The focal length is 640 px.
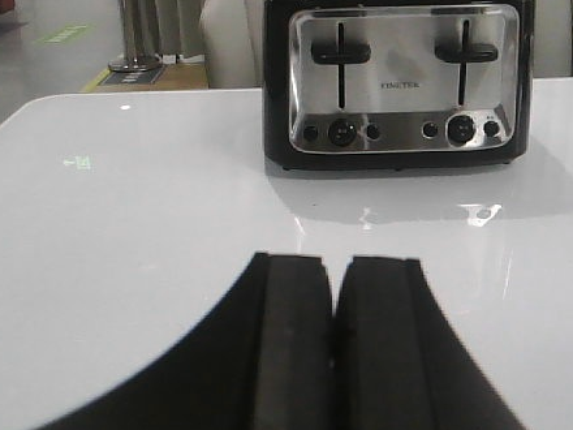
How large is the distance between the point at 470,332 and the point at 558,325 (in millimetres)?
58

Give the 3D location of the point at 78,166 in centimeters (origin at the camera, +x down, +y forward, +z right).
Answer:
(-5.2, 68.6, -21.5)

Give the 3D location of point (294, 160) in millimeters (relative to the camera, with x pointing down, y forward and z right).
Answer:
(-53, 622, 8)

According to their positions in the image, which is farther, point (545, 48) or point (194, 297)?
point (545, 48)

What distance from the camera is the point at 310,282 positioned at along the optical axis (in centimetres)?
10.7

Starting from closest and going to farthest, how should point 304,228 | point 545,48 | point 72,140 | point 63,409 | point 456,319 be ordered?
point 63,409 < point 456,319 < point 304,228 < point 72,140 < point 545,48

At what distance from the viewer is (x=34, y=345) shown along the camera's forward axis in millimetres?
423

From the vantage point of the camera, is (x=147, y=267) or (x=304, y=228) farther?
(x=304, y=228)

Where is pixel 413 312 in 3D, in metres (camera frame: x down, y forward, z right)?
(0.015, 0.098, 0.019)

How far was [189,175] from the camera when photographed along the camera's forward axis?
650 mm

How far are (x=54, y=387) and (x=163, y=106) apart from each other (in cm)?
53.0

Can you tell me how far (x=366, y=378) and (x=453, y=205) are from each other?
0.50 m

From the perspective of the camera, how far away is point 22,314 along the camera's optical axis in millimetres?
454

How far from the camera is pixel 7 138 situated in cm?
76.5

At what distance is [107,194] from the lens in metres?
0.62

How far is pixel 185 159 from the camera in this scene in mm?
689

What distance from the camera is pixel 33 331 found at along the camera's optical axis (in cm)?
43.7

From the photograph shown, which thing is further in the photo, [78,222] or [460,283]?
[78,222]

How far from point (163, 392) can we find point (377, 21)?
0.54 metres

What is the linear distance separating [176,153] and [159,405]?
0.65 metres

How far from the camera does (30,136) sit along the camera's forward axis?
77.1 cm

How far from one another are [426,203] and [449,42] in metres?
0.15

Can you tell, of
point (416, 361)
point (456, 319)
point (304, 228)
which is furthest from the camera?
point (304, 228)
